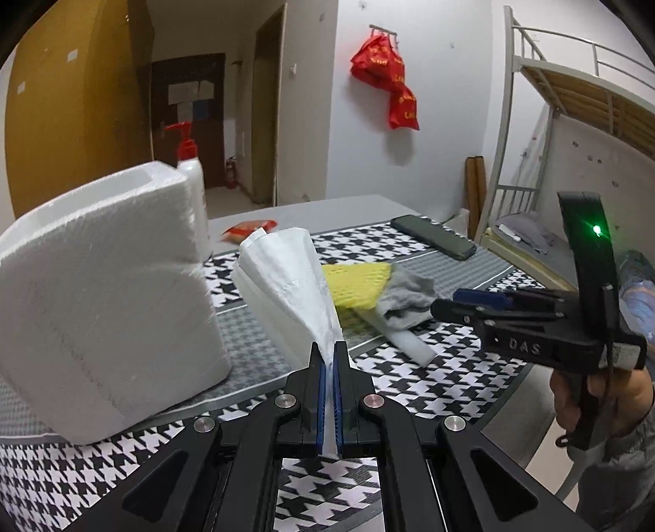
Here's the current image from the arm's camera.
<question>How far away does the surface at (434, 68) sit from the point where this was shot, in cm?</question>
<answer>About 131 centimeters.</answer>
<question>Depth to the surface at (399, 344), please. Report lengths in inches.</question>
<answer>About 9 inches.</answer>
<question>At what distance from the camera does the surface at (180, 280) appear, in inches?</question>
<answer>About 5 inches.</answer>
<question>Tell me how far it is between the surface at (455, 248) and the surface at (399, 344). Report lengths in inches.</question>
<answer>About 10 inches.</answer>
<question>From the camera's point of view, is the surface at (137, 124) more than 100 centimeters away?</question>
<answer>Yep.</answer>
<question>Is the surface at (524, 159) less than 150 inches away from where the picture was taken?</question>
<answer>Yep.</answer>
